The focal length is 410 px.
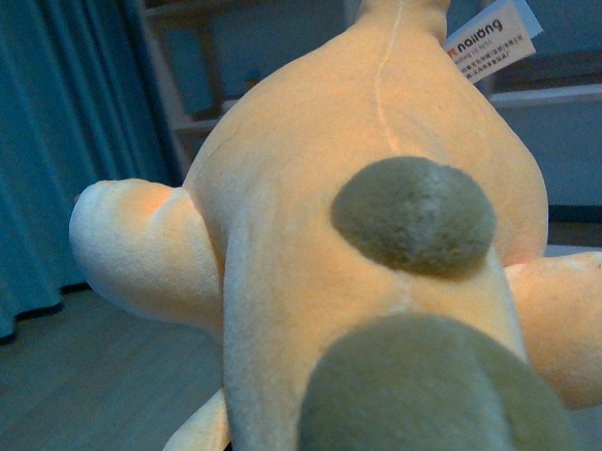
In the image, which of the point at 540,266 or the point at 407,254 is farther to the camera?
the point at 540,266

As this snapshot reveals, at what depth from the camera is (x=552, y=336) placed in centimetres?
10.1

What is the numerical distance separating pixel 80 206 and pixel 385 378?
0.108 metres

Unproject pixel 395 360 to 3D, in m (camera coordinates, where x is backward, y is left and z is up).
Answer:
(-0.062, -0.015, -0.021)

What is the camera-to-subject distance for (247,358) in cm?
8.0

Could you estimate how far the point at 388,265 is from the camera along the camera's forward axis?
2.75 inches

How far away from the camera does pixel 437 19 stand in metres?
0.160

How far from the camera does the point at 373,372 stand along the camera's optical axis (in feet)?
0.204

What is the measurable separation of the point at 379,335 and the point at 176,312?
0.229ft

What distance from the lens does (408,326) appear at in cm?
6.6

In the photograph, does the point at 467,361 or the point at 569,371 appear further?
the point at 569,371

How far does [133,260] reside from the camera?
11.3cm

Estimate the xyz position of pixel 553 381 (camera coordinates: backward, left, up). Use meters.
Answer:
(-0.101, -0.063, -0.039)

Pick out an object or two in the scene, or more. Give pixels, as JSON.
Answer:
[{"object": "yellow-orange plush toy", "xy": [308, 246]}]

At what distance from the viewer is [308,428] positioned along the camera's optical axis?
0.213ft
